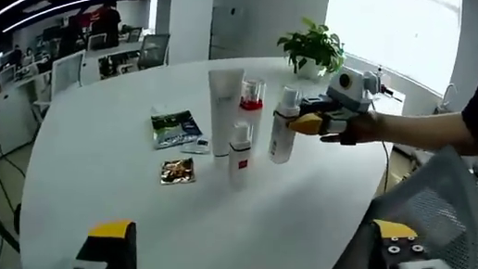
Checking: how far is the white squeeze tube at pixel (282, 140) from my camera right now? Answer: About 0.277 m.
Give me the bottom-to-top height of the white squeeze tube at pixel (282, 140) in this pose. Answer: About 0.178 m.
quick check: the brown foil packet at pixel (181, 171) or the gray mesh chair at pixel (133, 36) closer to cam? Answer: The brown foil packet.
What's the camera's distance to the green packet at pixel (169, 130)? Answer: About 0.451 m.
